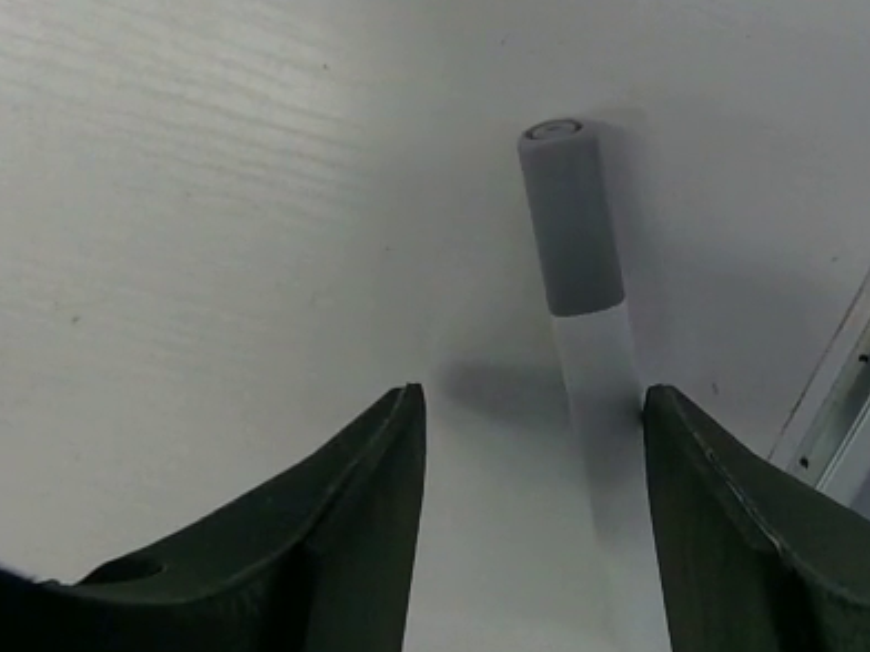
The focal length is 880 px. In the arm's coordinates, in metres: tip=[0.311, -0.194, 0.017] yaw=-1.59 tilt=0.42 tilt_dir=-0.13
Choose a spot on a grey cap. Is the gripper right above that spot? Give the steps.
Grey cap: pixel (558, 151)
Where the gripper would land: (529, 334)
Gap right in the picture ≈ 0.004 m
Gap up in the picture ≈ 0.036 m
Picture right, in the arm's axes = (cos(yaw), sin(yaw)) = (cos(-1.59), sin(-1.59)) = (-0.019, -1.000)
Picture up, in the arm's axes = (-sin(yaw), cos(yaw)) = (1.000, -0.019)
Move = gap right × picture right + gap up × picture up = 0.004 × (-0.019, -1.000) + 0.036 × (1.000, -0.019) = (0.036, -0.005) m
New position = tip + move = (0.311, -0.194) + (0.036, -0.005) = (0.347, -0.199) m
Distance to move = √(0.036² + (-0.005)²) = 0.036 m
Lined up (within 0.02 m)? 0.036 ≥ 0.02, so no
